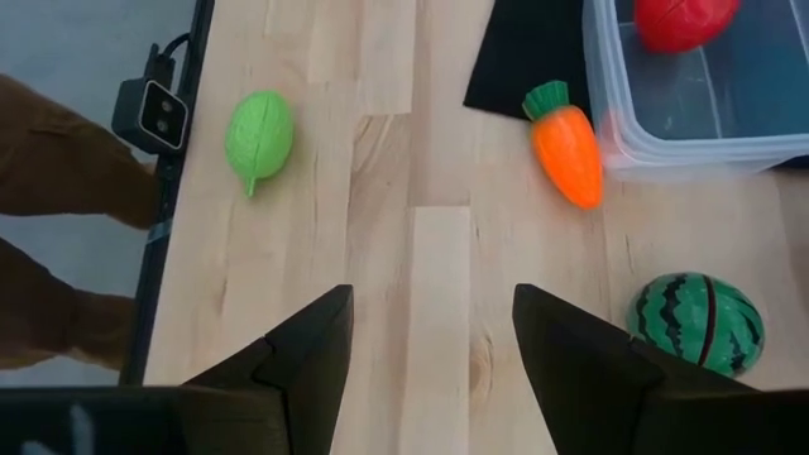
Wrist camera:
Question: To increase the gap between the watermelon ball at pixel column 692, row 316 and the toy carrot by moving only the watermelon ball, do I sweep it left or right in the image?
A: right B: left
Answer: A: right

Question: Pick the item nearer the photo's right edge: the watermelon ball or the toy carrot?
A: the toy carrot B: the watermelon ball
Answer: B: the watermelon ball

